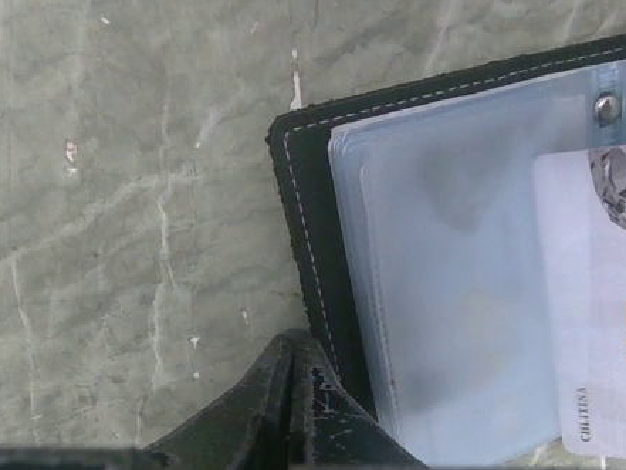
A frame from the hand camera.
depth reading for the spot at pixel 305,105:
13.5 cm
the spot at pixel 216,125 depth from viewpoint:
13.3 cm
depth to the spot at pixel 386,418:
15.2 cm
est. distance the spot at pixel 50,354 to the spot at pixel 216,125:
6.5 cm
